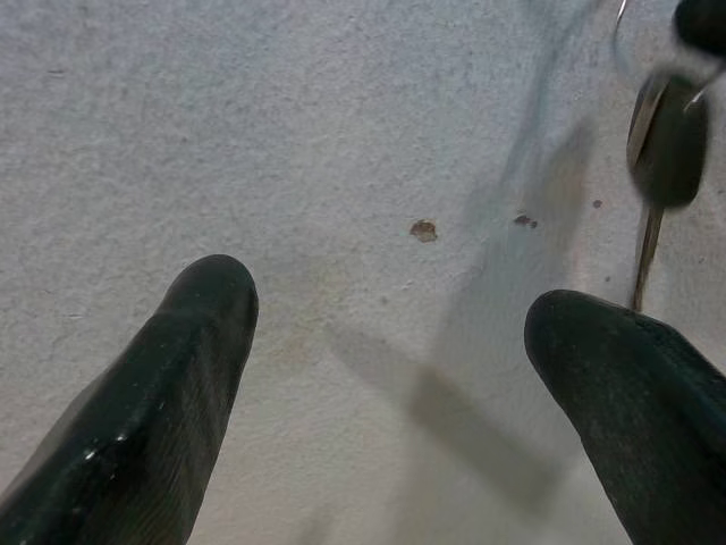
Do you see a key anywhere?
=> yes
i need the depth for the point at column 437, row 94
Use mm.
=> 131 mm
